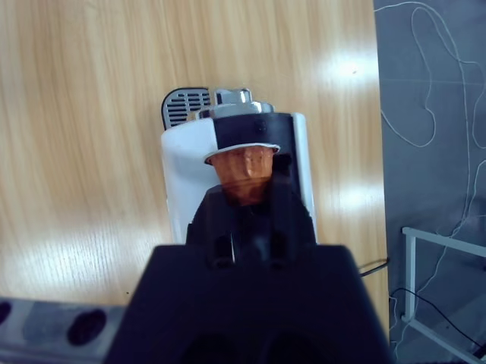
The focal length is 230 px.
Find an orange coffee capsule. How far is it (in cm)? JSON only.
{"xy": [244, 173], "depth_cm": 10.5}
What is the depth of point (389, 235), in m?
1.575
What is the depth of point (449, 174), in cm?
177.0
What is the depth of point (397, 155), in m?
1.528
